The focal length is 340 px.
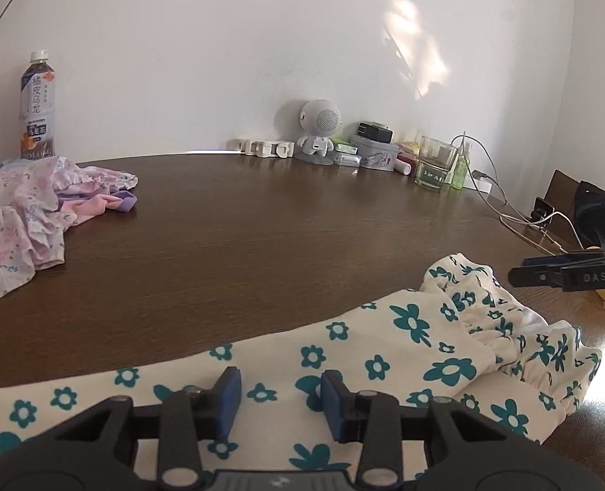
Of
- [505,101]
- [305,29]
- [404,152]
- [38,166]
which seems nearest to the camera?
[38,166]

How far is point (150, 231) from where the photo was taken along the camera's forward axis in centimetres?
30.0

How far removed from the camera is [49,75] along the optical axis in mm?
367

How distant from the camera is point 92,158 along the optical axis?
0.510 meters

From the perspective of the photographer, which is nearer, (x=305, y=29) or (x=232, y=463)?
(x=232, y=463)

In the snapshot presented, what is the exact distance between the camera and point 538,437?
143 mm

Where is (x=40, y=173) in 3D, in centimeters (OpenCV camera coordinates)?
(-27.1, -8.9, 27.5)

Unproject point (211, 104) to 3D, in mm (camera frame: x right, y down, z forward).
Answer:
(-163, -270, 585)

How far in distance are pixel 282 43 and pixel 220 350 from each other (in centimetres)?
62.2

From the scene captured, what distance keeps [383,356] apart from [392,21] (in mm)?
788

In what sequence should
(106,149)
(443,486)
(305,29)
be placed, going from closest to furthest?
(443,486), (106,149), (305,29)

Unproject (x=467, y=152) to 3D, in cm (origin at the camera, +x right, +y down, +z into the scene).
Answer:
(41.6, -24.8, 76.9)

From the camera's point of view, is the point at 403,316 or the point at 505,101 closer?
the point at 403,316

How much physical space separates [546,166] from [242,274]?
5.141 ft

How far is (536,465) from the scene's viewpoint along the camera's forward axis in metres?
0.049

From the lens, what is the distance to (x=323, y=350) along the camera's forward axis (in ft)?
0.571

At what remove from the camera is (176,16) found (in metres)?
0.469

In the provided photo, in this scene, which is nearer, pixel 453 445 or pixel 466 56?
pixel 453 445

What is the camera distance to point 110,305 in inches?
7.79

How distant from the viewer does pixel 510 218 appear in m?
0.672

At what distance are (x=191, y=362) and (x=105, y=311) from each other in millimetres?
82

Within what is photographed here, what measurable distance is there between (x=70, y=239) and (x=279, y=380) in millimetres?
241

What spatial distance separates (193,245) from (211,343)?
12.3cm
